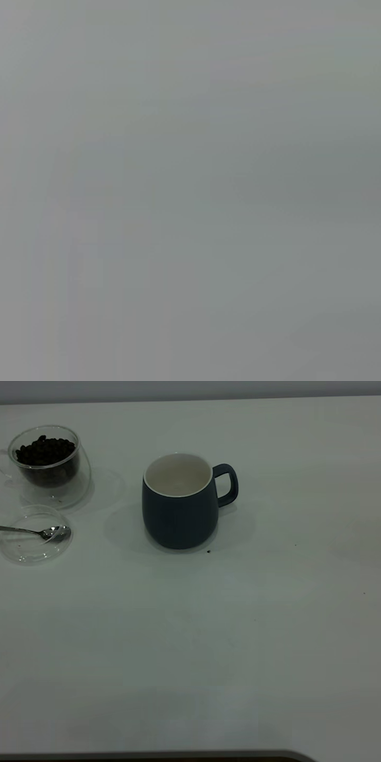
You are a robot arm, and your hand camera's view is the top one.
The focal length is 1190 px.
the spot at pixel x=313, y=109 z-depth: 51.3 cm.
3D dist the spot at pixel x=37, y=339 to the spot at pixel x=347, y=133: 15.2 cm.
the spot at pixel x=378, y=197 range from camera: 49.2 cm.
the spot at pixel x=347, y=133 z-depth: 50.6 cm.
depth reading for the spot at pixel x=37, y=339: 50.1 cm.
depth reading for the spot at pixel x=125, y=203: 51.5 cm.
the spot at pixel x=47, y=63 depth value: 54.8 cm.
the spot at pixel x=218, y=101 depth (from camera): 52.4 cm.
